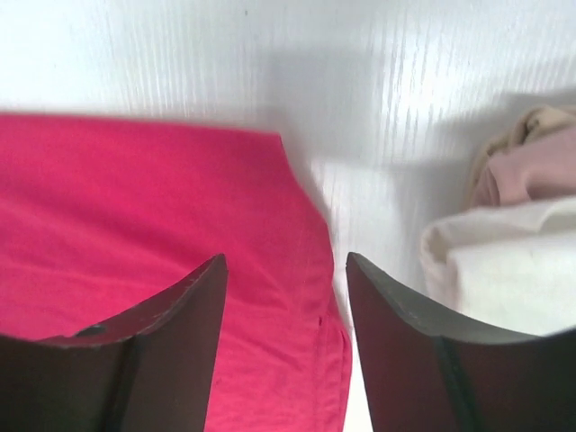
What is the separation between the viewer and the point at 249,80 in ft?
0.58

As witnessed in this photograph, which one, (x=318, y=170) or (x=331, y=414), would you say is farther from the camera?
(x=331, y=414)

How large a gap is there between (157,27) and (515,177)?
17.4 centimetres

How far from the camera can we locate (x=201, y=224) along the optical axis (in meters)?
0.22

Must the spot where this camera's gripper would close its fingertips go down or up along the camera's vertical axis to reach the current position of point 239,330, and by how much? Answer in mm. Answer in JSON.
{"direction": "down", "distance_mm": 62}

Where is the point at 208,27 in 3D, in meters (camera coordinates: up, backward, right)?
(0.092, -0.167, -0.039)

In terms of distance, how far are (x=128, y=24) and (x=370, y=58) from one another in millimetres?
119

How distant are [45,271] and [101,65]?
0.15 metres

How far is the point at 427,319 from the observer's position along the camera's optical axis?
0.08m

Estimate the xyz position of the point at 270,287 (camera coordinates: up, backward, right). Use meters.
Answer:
(-0.044, -0.233, -0.012)

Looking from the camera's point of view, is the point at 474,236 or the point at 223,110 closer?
the point at 474,236

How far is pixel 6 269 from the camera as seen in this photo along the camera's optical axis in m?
0.25

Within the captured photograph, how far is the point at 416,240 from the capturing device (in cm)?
20.7

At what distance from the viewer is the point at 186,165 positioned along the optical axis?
199mm

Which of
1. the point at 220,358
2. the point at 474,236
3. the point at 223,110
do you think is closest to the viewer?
the point at 474,236

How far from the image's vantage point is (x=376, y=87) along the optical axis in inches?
6.73

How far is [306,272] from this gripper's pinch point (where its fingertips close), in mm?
78

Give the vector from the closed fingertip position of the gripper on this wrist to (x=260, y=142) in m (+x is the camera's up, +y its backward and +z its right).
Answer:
(0.060, -0.039, -0.014)

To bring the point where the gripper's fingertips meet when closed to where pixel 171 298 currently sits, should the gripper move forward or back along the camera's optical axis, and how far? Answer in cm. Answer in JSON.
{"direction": "back", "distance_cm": 5.3}

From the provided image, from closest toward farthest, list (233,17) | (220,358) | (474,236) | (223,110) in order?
(474,236) → (233,17) → (223,110) → (220,358)

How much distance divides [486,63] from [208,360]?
17.3 cm

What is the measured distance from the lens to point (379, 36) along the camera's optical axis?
161 mm

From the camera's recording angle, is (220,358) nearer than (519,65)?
No

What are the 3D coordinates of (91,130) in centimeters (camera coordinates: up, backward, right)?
(5.0, -19.5, -11.1)

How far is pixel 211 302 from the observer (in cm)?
11.6

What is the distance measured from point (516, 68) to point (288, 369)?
0.24m

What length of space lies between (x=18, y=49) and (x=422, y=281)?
261 millimetres
